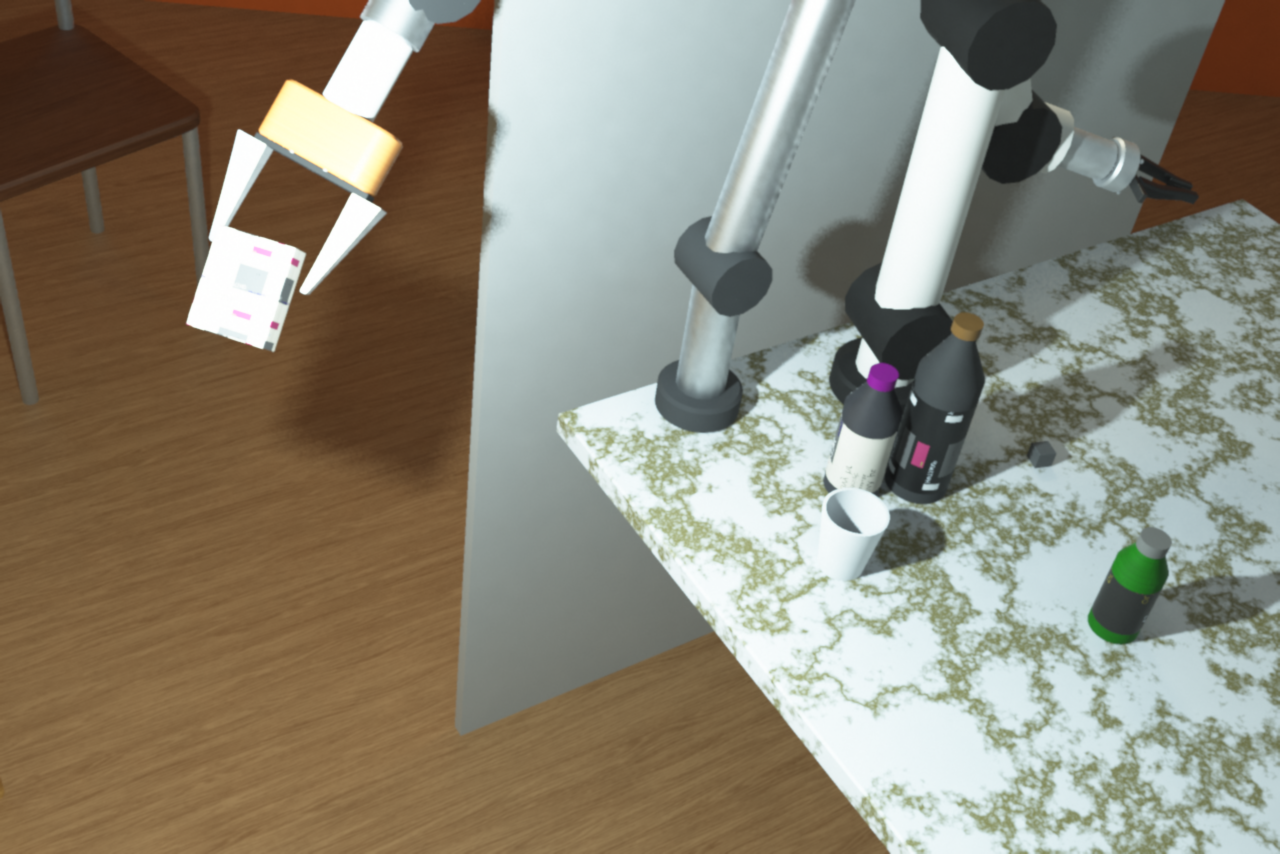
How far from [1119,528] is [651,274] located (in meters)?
0.627

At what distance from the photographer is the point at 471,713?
2241 mm

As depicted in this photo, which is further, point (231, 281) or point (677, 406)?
point (677, 406)

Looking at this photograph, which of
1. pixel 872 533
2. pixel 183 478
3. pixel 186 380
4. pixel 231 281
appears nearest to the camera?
pixel 231 281

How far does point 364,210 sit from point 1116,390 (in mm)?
984

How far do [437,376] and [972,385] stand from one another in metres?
1.549

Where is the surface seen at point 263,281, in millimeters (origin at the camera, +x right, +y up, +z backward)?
(-318, 123, -1257)

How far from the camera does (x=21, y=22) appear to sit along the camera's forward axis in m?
3.679

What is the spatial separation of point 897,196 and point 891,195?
0.041ft

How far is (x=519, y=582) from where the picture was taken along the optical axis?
6.873 feet

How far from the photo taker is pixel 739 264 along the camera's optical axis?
1.507 metres

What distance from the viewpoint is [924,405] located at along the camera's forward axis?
1.530 m

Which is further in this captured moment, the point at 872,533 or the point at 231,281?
the point at 872,533

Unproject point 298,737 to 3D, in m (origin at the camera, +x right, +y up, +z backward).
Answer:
(-0.511, -0.465, -2.229)

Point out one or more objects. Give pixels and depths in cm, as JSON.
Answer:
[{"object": "block", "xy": [1041, 454], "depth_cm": 166.2}]

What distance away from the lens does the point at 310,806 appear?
2.144 m

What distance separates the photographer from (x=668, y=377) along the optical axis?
5.461 feet

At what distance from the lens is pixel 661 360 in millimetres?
1951
